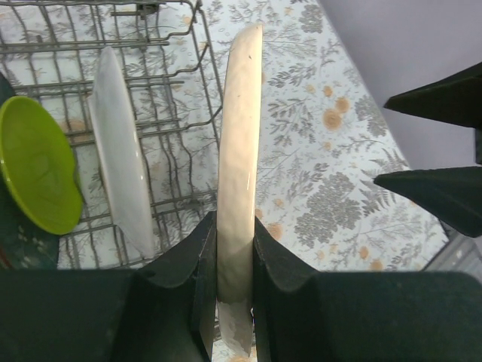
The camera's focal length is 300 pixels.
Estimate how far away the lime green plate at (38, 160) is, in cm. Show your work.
True size: about 14.3 cm
Edge pixels: (15, 96), (60, 233)
Size in the image = sqrt((60 - 15)^2 + (233 - 96)^2) = 144 px
Distance = focal length * true size / size in the image = 300 * 14.3 / 144 = 29.8 cm
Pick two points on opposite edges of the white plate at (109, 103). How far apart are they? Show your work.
True size: about 18.0 cm
Edge pixels: (99, 58), (140, 252)
Size in the image = sqrt((140 - 99)^2 + (252 - 58)^2) = 198 px
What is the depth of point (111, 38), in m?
0.427
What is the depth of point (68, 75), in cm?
40.3
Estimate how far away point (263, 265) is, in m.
0.084
